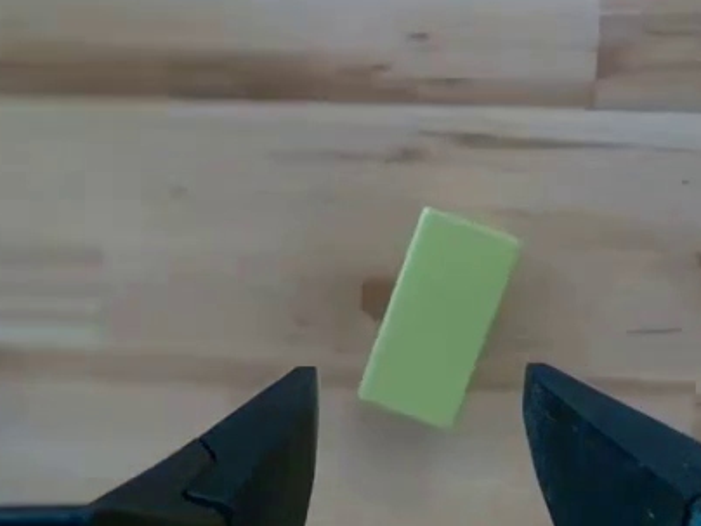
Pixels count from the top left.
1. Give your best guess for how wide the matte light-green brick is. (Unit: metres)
approx. 0.030 m
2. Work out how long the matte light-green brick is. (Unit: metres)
approx. 0.061 m
